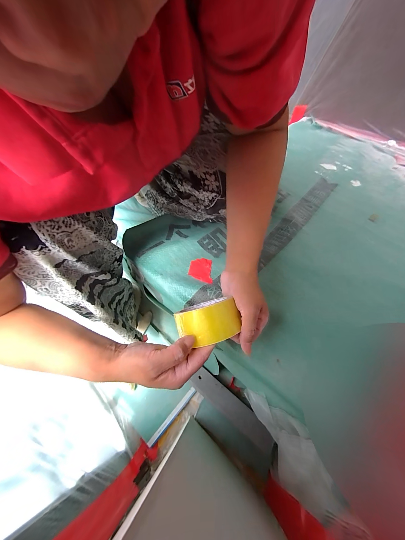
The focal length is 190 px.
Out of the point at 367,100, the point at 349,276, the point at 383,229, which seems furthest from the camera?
the point at 367,100

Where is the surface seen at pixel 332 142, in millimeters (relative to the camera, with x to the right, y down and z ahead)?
(461, -454, 690)

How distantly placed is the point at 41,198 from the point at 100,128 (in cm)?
8.0

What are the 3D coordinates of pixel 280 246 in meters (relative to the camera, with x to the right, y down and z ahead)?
(0.169, -0.051, 0.422)

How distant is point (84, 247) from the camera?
269mm

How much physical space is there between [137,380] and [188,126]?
0.31 meters

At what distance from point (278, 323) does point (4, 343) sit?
15.83 inches

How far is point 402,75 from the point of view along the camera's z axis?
1.906ft

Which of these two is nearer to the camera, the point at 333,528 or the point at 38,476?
the point at 333,528

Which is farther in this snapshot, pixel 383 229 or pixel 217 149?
pixel 383 229

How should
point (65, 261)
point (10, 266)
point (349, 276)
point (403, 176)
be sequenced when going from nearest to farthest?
point (10, 266), point (65, 261), point (349, 276), point (403, 176)

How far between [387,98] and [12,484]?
1.25m

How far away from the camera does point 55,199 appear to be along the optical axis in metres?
0.18

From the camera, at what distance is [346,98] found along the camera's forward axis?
0.68m

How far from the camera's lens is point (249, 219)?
0.28 meters

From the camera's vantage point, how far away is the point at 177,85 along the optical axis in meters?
0.19

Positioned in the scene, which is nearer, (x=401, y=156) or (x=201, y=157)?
(x=201, y=157)

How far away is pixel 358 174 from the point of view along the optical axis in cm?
58.4

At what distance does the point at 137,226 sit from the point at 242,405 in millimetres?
504

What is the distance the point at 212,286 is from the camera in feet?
1.25

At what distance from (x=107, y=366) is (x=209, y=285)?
21.5cm

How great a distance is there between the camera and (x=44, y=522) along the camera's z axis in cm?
19.9

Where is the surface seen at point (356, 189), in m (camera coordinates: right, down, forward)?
(0.441, -0.231, 0.556)
